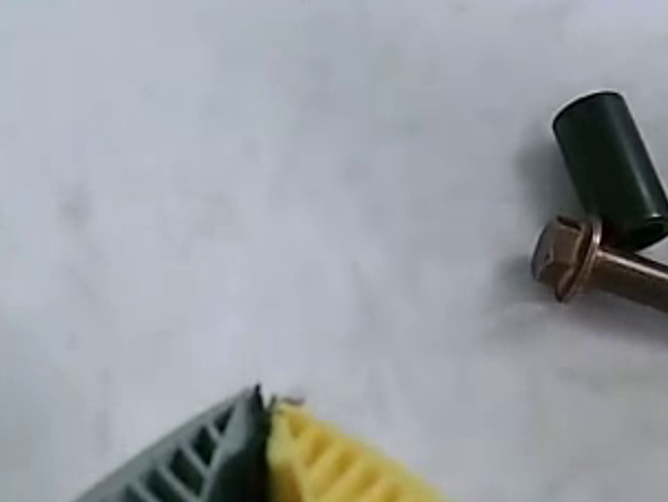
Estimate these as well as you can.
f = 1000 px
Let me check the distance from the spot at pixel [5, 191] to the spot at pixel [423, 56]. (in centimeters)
10.5 centimeters
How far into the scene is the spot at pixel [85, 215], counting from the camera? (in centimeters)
22.2 centimeters
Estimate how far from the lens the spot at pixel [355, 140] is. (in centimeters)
23.6 centimeters
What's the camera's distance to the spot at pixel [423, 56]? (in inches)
9.8 inches
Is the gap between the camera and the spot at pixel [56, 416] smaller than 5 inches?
no
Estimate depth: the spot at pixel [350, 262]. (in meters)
0.221 meters
